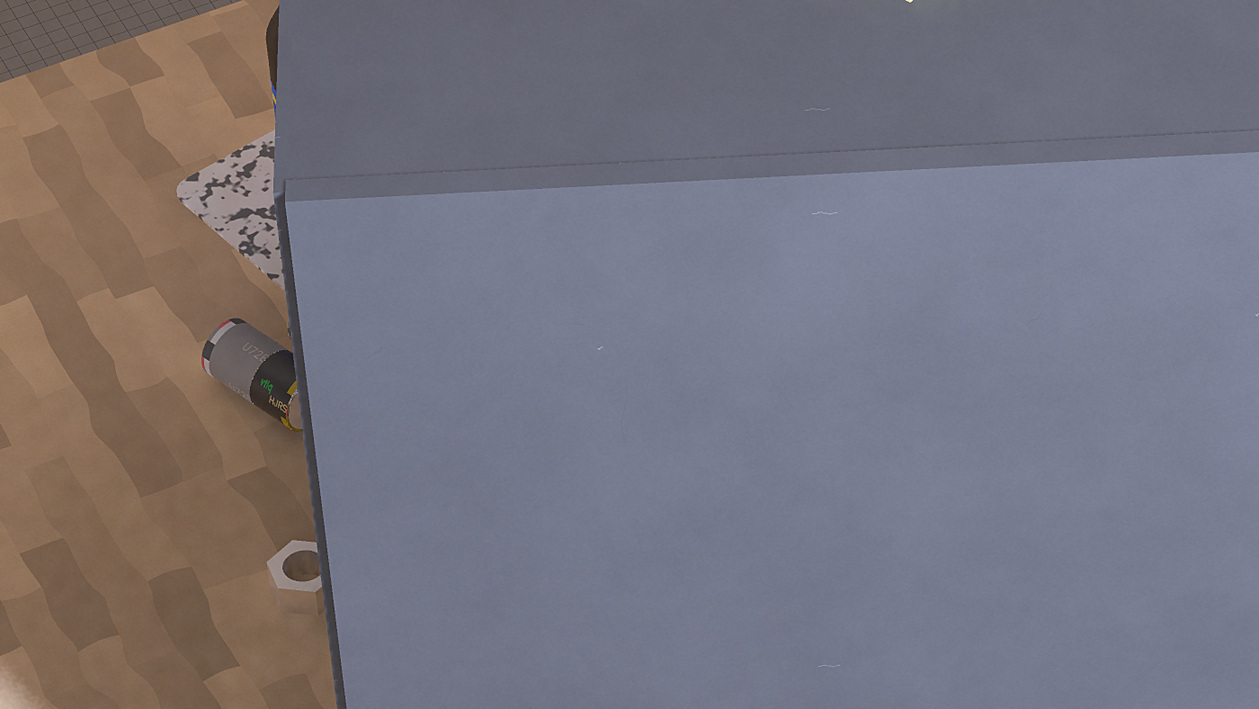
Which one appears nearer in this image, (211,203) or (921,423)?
(921,423)

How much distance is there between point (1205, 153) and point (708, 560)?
0.212m

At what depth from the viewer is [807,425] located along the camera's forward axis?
1.326m

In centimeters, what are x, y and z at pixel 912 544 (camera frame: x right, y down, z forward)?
(8.6, 5.8, 136.3)

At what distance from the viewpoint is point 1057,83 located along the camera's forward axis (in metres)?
1.282

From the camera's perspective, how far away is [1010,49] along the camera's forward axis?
4.244 feet

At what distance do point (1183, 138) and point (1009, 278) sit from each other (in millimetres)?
66

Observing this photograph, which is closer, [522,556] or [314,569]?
[522,556]

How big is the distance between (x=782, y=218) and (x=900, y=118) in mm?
45

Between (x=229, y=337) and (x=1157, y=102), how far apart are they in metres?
0.612

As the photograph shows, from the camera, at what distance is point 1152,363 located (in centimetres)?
131.3

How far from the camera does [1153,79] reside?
128.2 cm

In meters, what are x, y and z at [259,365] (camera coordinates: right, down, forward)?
(-0.148, 0.004, 1.786)

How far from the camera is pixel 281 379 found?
1.780 metres

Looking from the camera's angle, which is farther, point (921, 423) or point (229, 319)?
point (229, 319)

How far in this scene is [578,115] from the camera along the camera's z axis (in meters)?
1.280

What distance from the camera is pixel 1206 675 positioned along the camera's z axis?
1410mm
